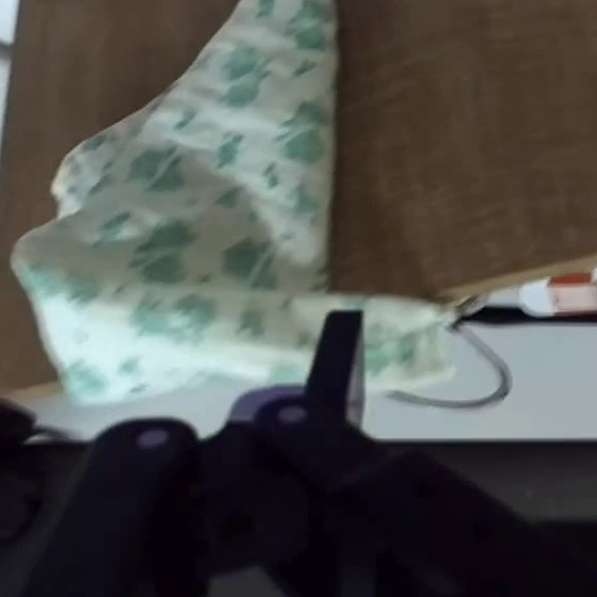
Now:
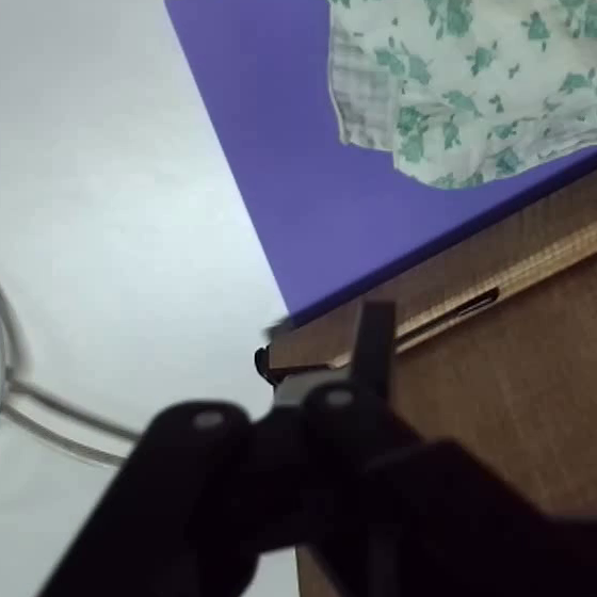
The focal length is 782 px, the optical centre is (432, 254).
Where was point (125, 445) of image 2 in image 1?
out of view
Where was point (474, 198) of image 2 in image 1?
out of view
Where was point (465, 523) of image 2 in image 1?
on the gripper
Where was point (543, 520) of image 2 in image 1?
on the gripper
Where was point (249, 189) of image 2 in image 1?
out of view
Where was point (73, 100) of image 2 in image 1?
out of view
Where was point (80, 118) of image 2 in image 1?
out of view
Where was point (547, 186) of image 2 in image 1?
out of view
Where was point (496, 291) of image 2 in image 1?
out of view
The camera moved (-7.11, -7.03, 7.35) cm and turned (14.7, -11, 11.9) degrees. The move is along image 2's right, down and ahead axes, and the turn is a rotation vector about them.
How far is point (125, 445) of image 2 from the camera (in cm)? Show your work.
Match in image 1: out of view, so can't triangulate
Depth by eye ≈ 43.0 cm
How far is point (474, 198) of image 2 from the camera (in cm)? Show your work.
Match in image 1: out of view, so can't triangulate
Depth by eye ≈ 37.9 cm
